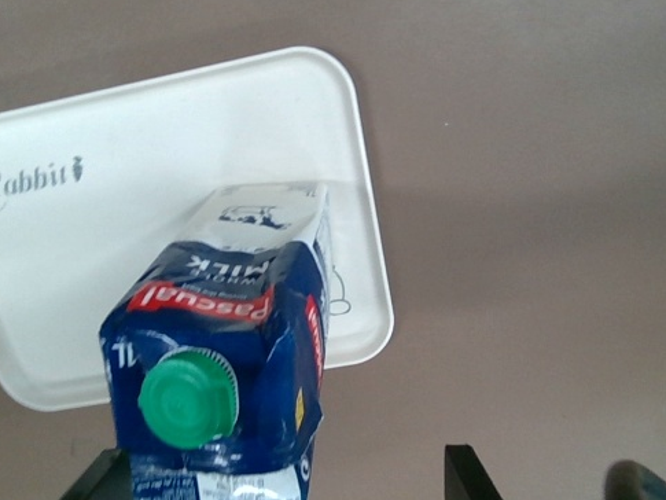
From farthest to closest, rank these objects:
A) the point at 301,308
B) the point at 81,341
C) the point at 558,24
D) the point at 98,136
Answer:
the point at 81,341, the point at 98,136, the point at 558,24, the point at 301,308

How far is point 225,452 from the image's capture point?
17.4cm

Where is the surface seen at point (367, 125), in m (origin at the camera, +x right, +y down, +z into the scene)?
(0.022, -0.080, 0.345)

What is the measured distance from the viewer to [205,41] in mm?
331

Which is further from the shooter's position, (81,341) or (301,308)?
(81,341)

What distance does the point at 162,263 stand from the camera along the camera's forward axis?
0.223 metres

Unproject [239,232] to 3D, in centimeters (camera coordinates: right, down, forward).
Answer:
(-4.6, -0.8, 26.3)

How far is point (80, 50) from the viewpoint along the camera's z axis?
334 mm

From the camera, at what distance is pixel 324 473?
0.431 metres

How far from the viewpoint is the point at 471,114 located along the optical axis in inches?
13.46

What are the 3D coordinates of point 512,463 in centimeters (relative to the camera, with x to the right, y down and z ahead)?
(14.4, 17.1, 42.3)

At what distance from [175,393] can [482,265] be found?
260 millimetres

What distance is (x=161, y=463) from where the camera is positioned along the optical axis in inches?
6.99

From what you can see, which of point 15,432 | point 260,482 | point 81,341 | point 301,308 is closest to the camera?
point 260,482

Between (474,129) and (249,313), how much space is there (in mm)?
219

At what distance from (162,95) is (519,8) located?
22.6cm

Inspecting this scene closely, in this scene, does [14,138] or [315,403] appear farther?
[14,138]

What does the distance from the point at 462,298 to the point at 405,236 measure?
6.2 cm

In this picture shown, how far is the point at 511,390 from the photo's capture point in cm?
40.3

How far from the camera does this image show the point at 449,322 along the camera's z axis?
0.386m

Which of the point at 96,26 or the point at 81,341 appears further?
the point at 81,341

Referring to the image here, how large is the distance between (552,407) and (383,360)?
0.136 meters

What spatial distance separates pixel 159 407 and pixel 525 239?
0.279 metres
